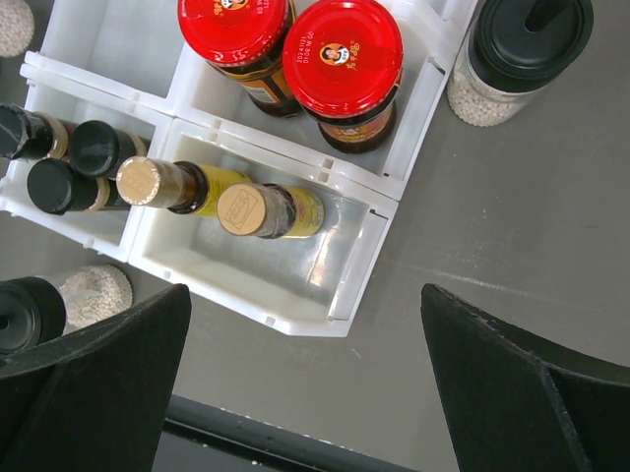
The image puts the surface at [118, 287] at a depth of 370 millimeters.
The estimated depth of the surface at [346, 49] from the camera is 206 millimeters.
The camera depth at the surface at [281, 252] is 360 millimeters.
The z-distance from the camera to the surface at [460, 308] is 115 millimeters.
